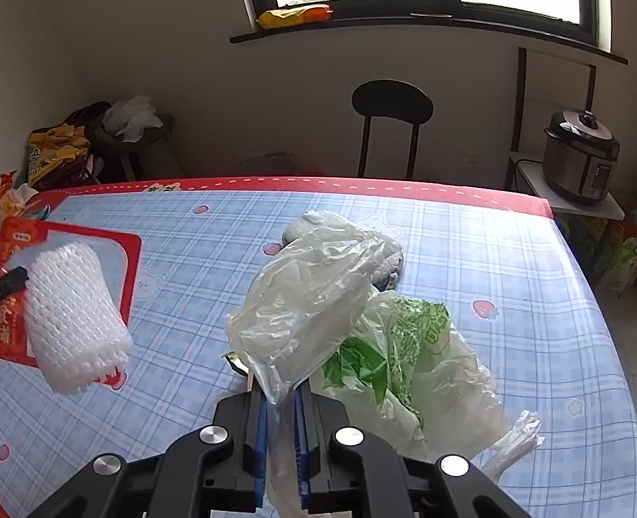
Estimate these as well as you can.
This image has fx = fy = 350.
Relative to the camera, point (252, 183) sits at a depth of 23.4 inches.
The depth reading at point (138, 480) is 2.3 inches.
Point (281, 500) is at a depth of 4.0 inches.
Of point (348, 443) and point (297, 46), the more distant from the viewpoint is point (297, 46).
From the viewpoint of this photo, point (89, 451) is 10.1 inches away.
